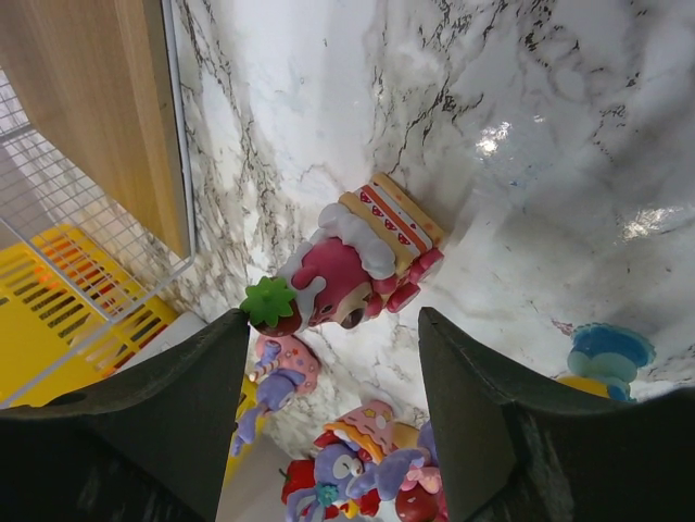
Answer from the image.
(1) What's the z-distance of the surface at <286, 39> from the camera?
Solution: 15.6 cm
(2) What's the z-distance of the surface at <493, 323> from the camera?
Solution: 18.8 cm
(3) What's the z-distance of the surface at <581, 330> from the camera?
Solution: 15.9 cm
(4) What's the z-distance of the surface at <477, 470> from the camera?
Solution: 8.4 cm
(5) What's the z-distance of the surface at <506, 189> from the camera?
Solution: 14.0 cm
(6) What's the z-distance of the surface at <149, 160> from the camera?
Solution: 26.5 cm
